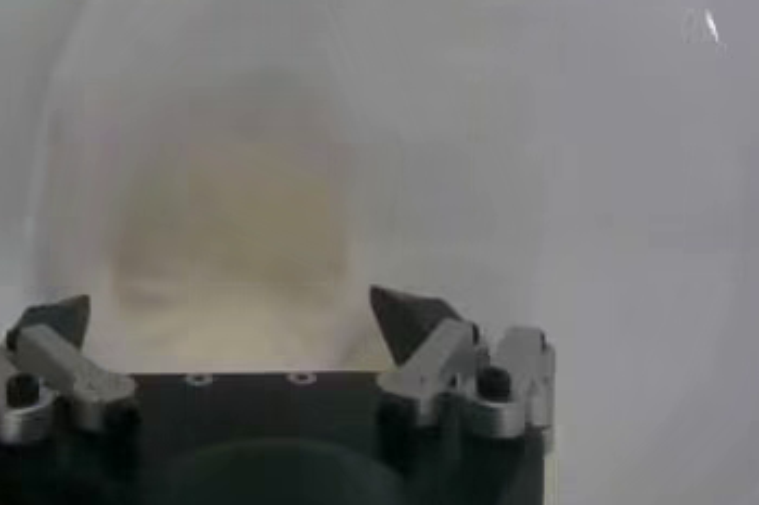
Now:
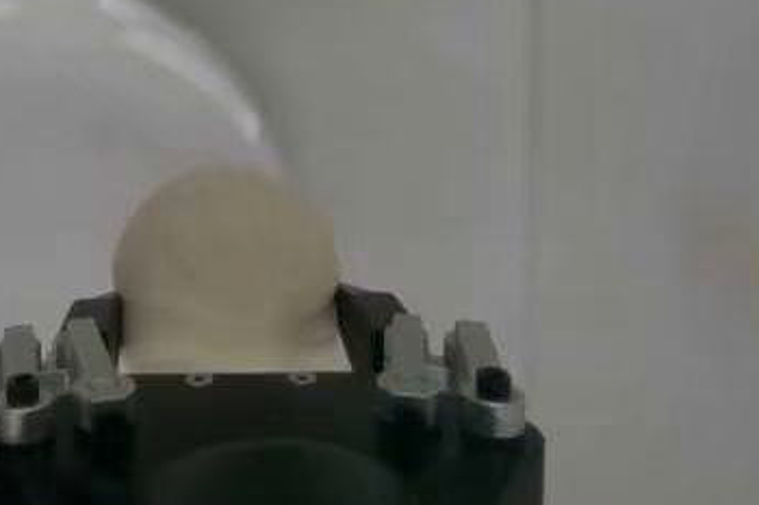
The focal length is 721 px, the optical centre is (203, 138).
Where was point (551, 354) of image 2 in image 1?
out of view
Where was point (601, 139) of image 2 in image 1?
out of view
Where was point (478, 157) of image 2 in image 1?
out of view
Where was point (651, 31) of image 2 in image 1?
out of view
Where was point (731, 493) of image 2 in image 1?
out of view
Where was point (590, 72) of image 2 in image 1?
out of view
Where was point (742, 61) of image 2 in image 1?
out of view
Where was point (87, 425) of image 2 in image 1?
on the gripper
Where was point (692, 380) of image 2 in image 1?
out of view
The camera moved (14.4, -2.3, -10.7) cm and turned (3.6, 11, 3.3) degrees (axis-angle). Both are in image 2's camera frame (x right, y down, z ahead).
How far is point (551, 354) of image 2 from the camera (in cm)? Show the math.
Same point in image 1: out of view, so can't triangulate
Depth by eye ≈ 52.0 cm
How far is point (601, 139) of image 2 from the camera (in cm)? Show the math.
Same point in image 1: out of view, so can't triangulate
Depth by eye ≈ 54.4 cm
